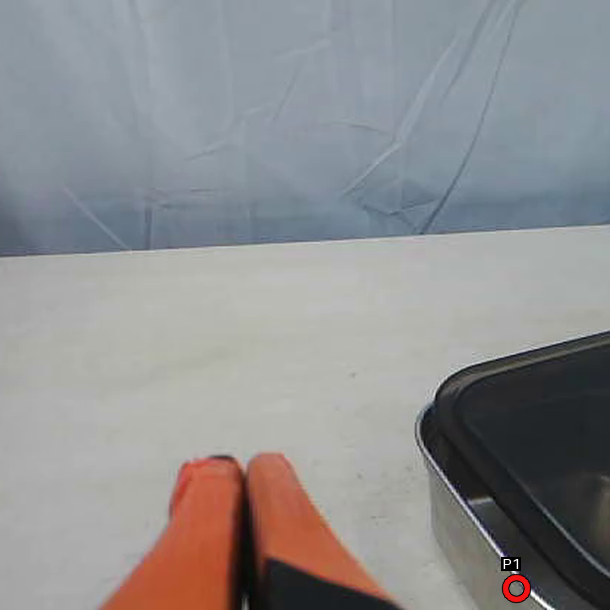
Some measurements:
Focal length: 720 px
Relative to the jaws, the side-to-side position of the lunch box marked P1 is 10 centimeters right.
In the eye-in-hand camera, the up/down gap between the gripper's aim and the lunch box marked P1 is 11 centimeters down.
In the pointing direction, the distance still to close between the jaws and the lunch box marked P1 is 11 centimeters.
